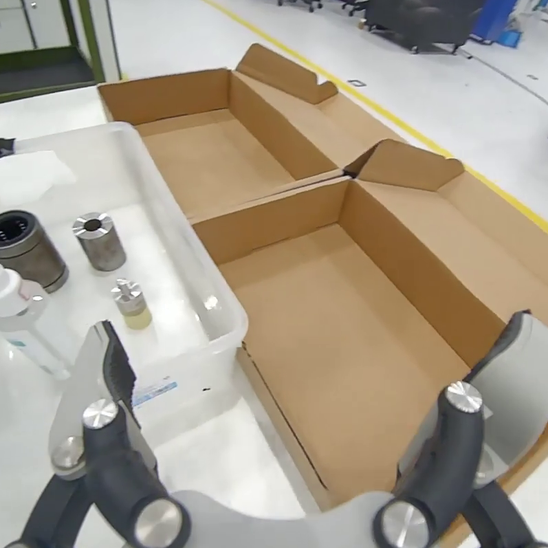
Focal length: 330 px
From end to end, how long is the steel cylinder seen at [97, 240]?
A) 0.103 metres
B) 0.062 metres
B) 0.062 metres
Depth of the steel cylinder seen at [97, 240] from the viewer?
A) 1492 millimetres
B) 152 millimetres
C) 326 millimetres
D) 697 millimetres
C) 326 millimetres
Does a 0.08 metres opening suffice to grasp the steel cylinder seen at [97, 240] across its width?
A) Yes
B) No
A) Yes
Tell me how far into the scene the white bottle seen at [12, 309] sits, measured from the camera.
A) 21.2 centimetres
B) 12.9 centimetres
A) 21.2 centimetres
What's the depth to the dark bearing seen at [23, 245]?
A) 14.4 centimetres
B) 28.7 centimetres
B) 28.7 centimetres
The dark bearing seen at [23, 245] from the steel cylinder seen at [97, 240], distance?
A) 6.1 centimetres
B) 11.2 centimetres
A) 6.1 centimetres
